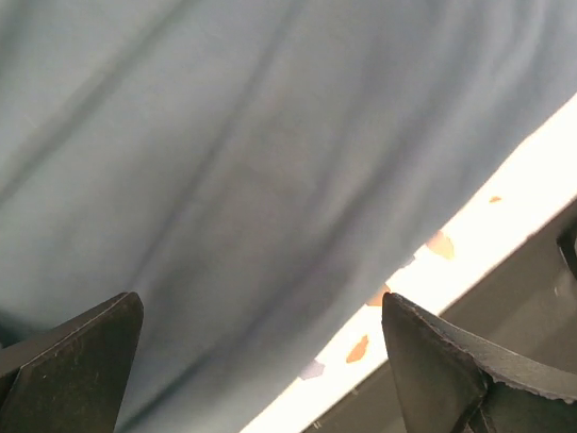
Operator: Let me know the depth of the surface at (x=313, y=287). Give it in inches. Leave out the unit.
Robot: 7.5
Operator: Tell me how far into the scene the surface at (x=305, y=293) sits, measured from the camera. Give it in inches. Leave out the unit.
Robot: 7.5
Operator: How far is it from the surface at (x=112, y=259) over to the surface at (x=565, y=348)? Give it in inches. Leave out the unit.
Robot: 10.2
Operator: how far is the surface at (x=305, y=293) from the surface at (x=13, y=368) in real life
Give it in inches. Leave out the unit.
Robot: 5.0
